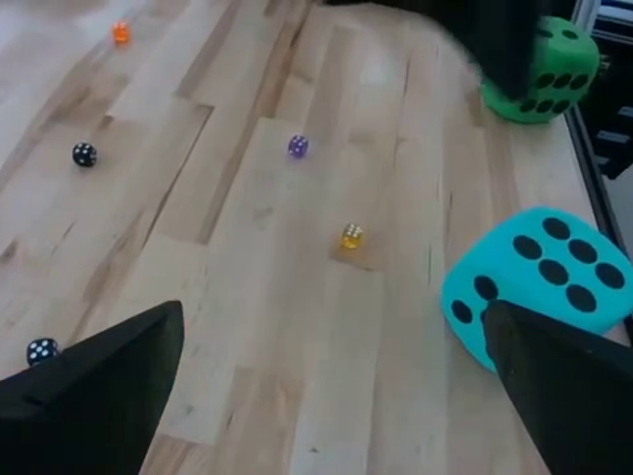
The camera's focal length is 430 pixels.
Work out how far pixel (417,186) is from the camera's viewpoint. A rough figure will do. 38 cm.
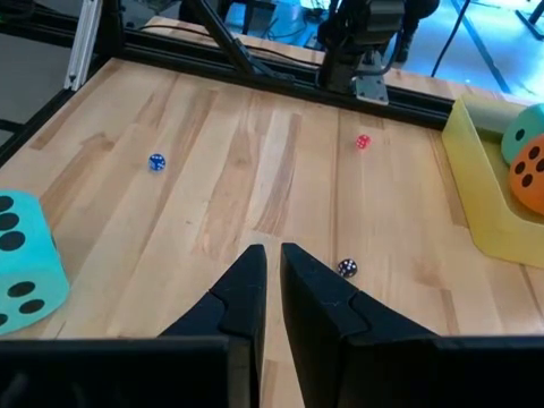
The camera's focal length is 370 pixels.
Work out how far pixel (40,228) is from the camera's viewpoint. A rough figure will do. 25 cm.
